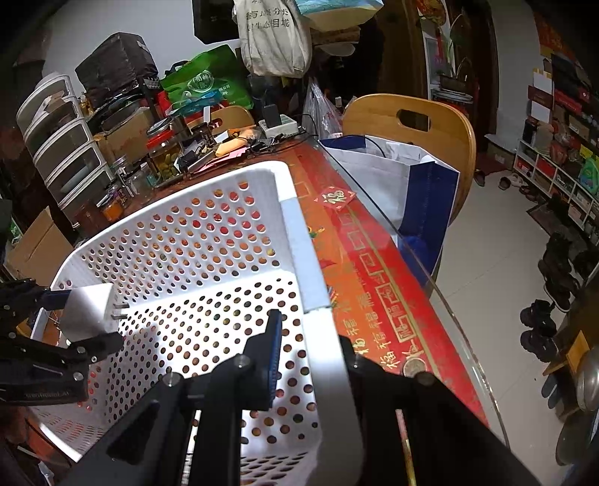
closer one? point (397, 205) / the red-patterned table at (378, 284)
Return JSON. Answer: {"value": "red-patterned table at (378, 284)"}
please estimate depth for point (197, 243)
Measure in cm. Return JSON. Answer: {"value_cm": 22.0}
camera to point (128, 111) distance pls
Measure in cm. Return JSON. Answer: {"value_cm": 65.7}
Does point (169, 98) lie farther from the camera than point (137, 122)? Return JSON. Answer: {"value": true}
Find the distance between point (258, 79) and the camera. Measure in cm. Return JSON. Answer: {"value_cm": 86.3}
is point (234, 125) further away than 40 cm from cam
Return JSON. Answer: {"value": true}
